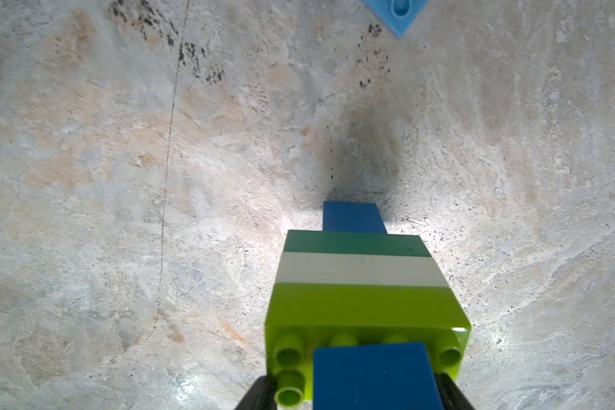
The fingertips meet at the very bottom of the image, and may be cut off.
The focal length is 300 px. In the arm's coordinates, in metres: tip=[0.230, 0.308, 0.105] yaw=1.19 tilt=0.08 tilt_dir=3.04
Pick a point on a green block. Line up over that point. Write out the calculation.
Green block: at (363, 301)
Going straight down, the gripper lands at: (353, 242)
Gap right in the picture ≈ 0.003 m
Gap up in the picture ≈ 0.024 m, ignoring height (the point only appears below the landing spot because of the viewpoint)
Picture right, in the arm's axes = (cos(yaw), sin(yaw)) = (cos(1.19), sin(1.19)) = (0.372, 0.928)
Picture up, in the arm's axes = (-sin(yaw), cos(yaw)) = (-0.928, 0.372)
Move = gap right * picture right + gap up * picture up = 0.003 * (0.372, 0.928) + 0.024 * (-0.928, 0.372) = (-0.021, 0.012) m
New position = tip + move = (0.230, 0.308) + (-0.021, 0.012) = (0.209, 0.320) m
Length of the move = sqrt((-0.021)^2 + 0.012^2) = 0.024 m
Lined up before moving (within 0.02 m)? 0.024 >= 0.02, so no
